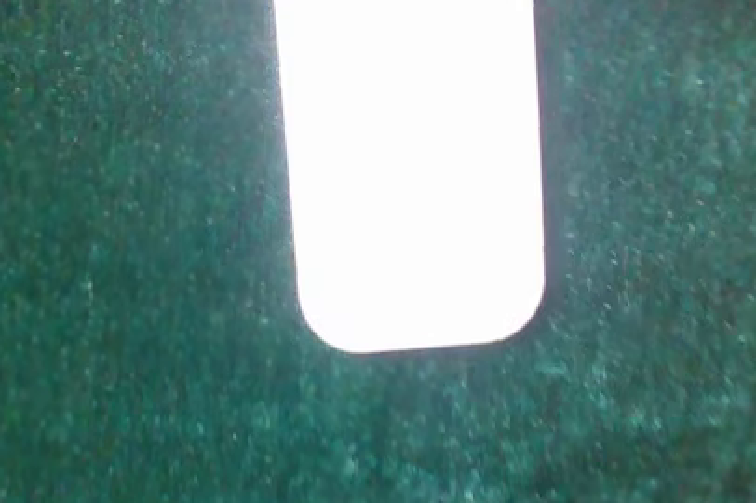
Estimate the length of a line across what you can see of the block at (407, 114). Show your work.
True size ≈ 6.7 cm
Edges: (284, 123), (538, 105)
Size in the image = sqrt((538 - 284)^2 + (123 - 105)^2) = 255 px
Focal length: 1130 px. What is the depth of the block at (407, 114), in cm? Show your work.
Depth = focal length * true size / size in the image = 1130 * 6.7 / 255 = 29.7 cm
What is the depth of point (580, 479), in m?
0.32
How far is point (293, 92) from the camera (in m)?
0.30
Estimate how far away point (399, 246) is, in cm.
30.0
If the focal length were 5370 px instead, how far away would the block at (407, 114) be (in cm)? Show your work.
Depth = focal length * true size / size in the image = 5370 * 6.7 / 255 = 141.1 cm
